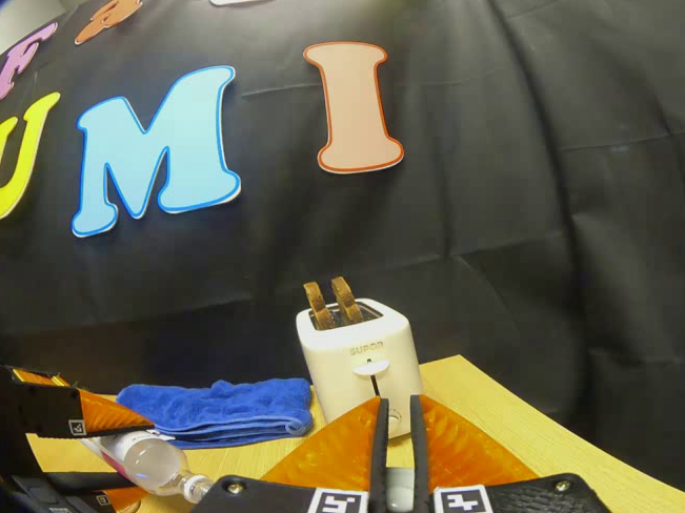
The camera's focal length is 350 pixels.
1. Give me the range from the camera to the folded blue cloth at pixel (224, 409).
approx. 42.4 cm
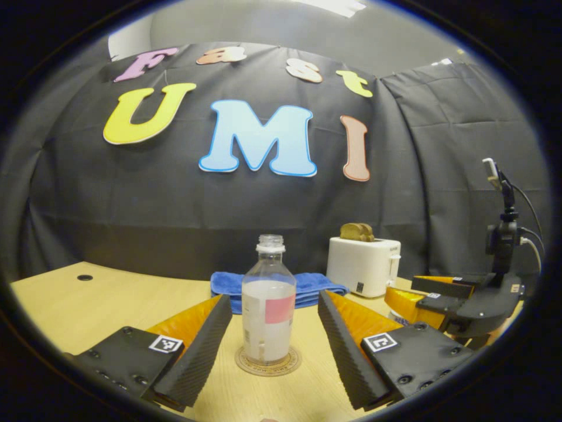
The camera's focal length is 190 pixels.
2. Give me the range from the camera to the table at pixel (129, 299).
approx. 27.3 cm
